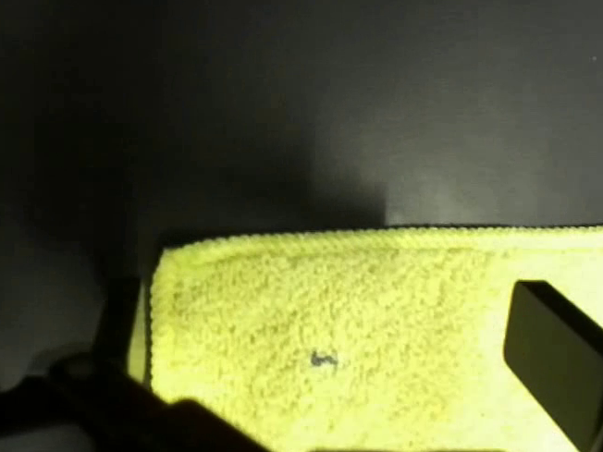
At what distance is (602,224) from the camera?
0.222 metres

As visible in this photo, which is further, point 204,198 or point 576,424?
point 204,198

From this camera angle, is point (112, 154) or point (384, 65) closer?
point (112, 154)

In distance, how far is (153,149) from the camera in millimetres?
160

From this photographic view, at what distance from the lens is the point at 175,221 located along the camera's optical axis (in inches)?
6.61

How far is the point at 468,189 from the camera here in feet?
0.653

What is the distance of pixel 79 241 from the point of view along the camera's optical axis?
16.0 centimetres

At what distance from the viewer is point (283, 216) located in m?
0.179

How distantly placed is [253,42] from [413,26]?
0.043 metres

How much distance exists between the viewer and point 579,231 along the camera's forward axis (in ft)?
0.711

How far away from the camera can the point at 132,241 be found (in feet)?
0.542

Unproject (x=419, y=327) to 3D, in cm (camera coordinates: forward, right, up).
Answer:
(20.4, 3.3, -2.9)

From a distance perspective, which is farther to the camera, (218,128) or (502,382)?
(502,382)

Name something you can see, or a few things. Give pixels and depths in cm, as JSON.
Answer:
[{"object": "towel", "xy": [372, 298], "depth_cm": 19.5}]

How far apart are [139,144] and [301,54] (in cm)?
4.6

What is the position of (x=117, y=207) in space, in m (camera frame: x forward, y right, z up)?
(0.161, -0.045, 0.004)

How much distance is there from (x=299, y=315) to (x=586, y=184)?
96mm

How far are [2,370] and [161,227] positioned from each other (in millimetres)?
53
